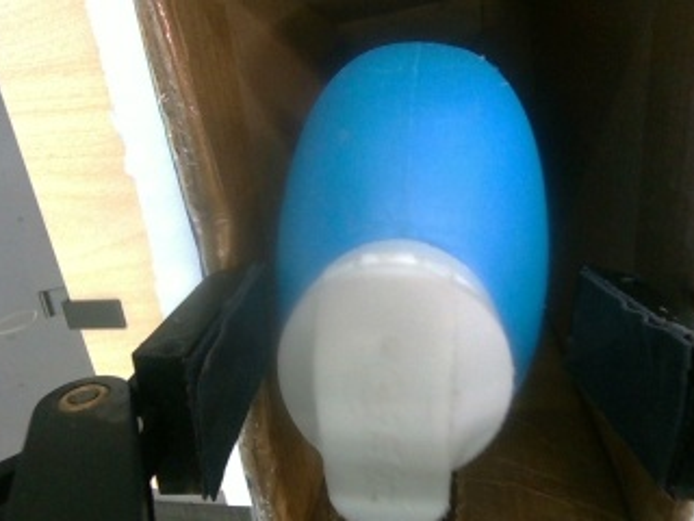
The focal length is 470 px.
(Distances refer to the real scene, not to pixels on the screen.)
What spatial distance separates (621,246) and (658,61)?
0.136ft

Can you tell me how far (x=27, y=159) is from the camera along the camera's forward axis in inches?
11.60

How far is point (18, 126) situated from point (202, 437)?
302 millimetres

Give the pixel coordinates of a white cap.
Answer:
(397, 352)

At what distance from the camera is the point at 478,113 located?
0.236 feet

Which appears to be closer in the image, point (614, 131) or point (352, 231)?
point (352, 231)

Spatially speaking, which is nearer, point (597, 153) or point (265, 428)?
point (265, 428)

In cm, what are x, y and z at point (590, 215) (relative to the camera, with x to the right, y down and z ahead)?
(7.3, -1.3, 13.6)

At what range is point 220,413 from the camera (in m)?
0.073

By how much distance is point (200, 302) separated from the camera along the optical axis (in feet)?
0.249

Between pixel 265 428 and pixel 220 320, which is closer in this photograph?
pixel 220 320

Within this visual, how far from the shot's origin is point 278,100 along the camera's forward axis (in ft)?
0.433

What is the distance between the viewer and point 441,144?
6.9 cm

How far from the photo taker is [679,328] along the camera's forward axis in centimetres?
6.7

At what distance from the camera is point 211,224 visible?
0.311 ft

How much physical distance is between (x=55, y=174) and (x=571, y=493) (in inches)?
12.41

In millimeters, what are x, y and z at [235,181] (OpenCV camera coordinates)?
(-24, -17, 103)

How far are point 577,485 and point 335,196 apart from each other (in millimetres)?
110
